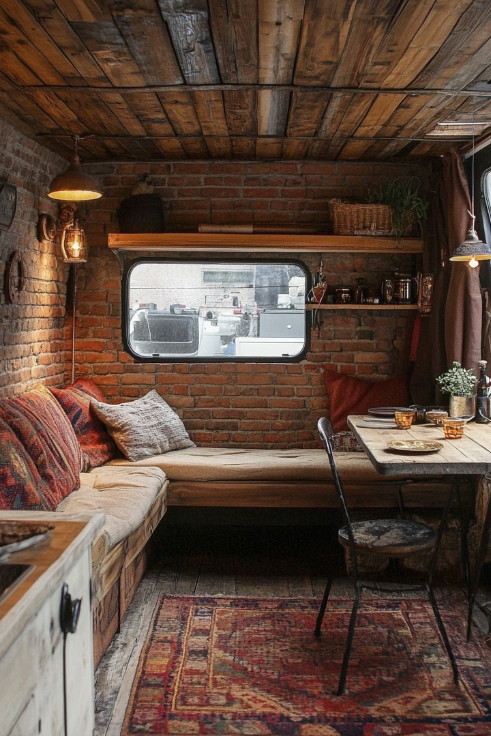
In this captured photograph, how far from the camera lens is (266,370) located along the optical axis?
5.06 m

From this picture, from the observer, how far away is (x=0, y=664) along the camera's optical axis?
43.9 inches

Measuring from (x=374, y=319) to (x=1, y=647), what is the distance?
13.9 ft

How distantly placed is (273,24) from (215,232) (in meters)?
2.31

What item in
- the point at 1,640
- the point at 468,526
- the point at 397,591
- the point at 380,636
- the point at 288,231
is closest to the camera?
the point at 1,640

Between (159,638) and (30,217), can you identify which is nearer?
(159,638)

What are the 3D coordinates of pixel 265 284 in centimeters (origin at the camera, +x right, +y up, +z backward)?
(15, 60, -509)

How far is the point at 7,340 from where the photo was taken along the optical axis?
395 centimetres

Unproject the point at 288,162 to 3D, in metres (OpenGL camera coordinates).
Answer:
(0.31, 1.45, -5.00)

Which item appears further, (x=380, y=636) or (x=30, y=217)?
(x=30, y=217)

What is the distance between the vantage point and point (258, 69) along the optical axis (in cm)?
305

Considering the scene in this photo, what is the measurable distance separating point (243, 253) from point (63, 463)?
83.1 inches

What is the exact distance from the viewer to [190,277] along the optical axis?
16.8ft

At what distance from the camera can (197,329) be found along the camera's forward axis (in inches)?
201

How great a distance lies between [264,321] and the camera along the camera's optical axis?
510 centimetres

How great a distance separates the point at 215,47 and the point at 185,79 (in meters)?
0.43

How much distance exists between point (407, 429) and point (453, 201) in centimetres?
154

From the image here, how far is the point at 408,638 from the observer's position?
10.9ft

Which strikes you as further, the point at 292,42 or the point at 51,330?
the point at 51,330

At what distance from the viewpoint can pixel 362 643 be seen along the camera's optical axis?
10.7ft

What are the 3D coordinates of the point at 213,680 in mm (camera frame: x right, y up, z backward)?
(-133, -1309, -2958)

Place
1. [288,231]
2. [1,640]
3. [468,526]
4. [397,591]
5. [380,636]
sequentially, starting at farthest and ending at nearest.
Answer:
[288,231] → [468,526] → [380,636] → [397,591] → [1,640]

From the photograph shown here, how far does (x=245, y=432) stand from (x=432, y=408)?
4.97 ft
